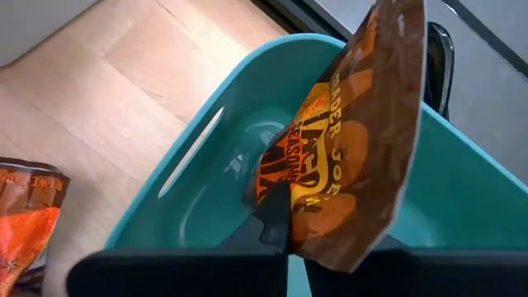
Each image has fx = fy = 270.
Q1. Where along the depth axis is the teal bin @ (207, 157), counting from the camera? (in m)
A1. About 0.168 m.

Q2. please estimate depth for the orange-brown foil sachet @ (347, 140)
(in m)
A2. About 0.072 m.

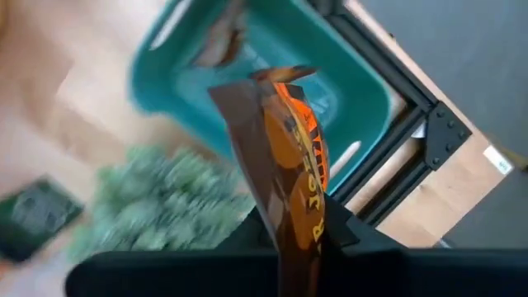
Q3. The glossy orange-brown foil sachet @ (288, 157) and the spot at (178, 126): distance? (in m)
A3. About 0.258 m.

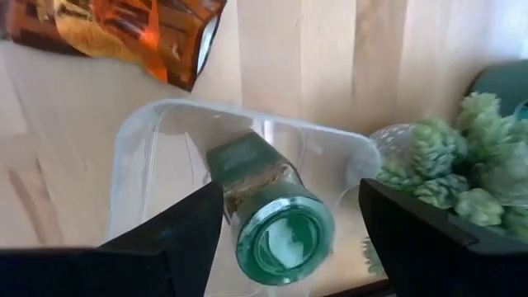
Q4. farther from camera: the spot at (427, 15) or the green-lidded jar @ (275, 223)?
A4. The spot at (427, 15).

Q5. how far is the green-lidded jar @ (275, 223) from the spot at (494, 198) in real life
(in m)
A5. About 0.109 m.

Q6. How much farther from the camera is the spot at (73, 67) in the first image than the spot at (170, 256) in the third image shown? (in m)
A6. 0.104 m.

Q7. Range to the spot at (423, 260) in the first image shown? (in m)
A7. About 0.034 m.

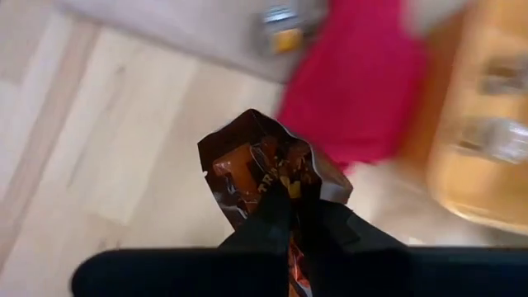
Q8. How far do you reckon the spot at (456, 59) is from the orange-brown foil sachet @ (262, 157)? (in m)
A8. About 0.203 m.

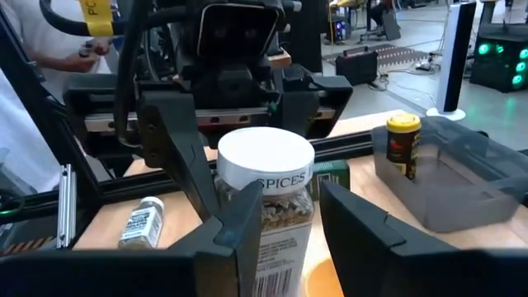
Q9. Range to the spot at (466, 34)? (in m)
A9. About 2.229 m.

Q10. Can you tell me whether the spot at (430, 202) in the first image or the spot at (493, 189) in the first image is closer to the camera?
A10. The spot at (493, 189) in the first image.

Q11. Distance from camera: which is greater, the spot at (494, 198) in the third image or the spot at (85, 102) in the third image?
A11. The spot at (85, 102) in the third image.

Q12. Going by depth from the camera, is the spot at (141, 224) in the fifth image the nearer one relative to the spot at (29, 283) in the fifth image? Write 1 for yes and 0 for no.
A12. 0

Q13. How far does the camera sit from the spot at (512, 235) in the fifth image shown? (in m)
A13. About 0.344 m.

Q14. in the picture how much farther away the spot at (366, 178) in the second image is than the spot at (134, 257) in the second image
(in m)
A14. About 0.274 m.

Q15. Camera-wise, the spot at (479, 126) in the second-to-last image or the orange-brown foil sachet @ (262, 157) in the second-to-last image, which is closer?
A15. The orange-brown foil sachet @ (262, 157) in the second-to-last image.

